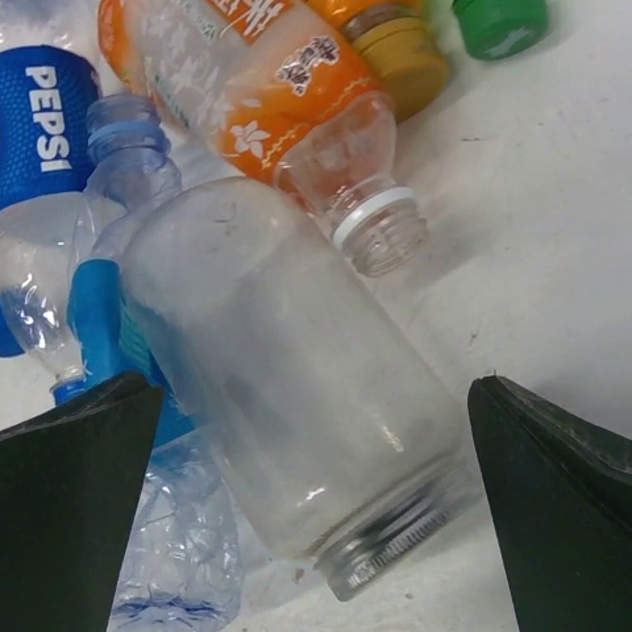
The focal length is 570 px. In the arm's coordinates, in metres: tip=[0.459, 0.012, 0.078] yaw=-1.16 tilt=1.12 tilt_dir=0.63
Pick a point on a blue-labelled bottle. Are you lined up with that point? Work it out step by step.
Blue-labelled bottle: at (26, 38)
Where the gripper would land, going straight down: (329, 388)
Gap right in the image ~ -0.153 m
Gap up in the image ~ 0.165 m
Image right, in the arm's axes = (cos(yaw), sin(yaw)) = (cos(-1.16), sin(-1.16)) = (0.399, -0.917)
Image up, in the arm's axes = (-sin(yaw), cos(yaw)) = (0.917, 0.399)
Move = gap right * image right + gap up * image up = -0.153 * (0.399, -0.917) + 0.165 * (0.917, 0.399) = (0.090, 0.206) m
New position = tip + move = (0.459, 0.012) + (0.090, 0.206) = (0.549, 0.218) m
Distance to move = sqrt(0.090**2 + 0.206**2) = 0.225 m
Lined up (within 0.02 m)? 0.225 >= 0.02, so no
